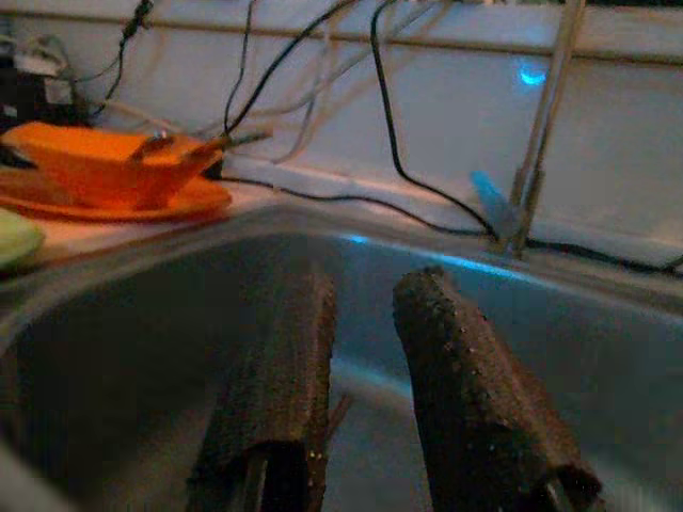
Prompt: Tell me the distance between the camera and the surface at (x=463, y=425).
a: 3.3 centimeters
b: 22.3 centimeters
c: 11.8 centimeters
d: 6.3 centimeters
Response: d

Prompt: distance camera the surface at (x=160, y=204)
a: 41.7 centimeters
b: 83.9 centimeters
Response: a

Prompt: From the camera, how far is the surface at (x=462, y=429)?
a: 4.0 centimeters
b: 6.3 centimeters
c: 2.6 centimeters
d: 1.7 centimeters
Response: b

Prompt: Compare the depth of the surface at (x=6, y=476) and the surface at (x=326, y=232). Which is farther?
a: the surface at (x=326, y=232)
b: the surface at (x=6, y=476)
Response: a

